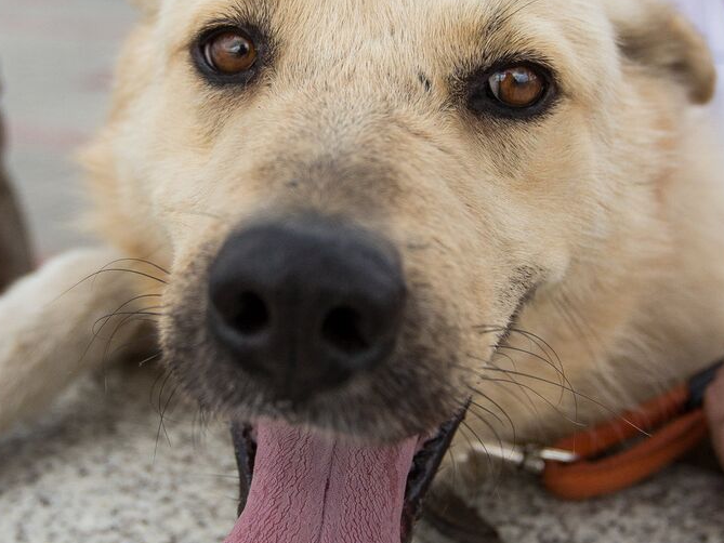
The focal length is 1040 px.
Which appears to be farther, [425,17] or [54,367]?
[54,367]

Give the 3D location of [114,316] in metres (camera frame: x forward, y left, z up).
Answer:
(2.23, 0.53, -0.10)

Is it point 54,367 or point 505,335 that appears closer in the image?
point 505,335

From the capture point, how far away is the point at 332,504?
1537 mm

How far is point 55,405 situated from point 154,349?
254mm

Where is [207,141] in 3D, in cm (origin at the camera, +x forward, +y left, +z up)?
(185, 28, 23)

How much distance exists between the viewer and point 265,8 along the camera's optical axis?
1886 mm

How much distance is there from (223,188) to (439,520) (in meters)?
0.80

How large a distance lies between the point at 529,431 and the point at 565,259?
421 mm

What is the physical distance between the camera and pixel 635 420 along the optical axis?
208cm

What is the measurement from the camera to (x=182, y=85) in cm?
196

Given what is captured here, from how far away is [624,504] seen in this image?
2.07 metres

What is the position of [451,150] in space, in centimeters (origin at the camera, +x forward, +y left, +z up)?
(168, -14, 19)

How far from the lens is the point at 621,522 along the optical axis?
2.00 m

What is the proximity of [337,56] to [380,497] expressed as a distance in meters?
0.75

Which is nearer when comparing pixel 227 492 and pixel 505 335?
pixel 505 335

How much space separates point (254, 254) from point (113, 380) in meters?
1.32

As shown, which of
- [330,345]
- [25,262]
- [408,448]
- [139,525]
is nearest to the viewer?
[330,345]

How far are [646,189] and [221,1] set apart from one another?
0.89 metres

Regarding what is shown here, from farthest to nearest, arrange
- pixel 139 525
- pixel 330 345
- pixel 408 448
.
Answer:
pixel 139 525 > pixel 408 448 > pixel 330 345

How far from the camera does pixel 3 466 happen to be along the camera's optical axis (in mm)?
2123

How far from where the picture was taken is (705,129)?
7.83 ft

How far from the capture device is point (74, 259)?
2324 millimetres
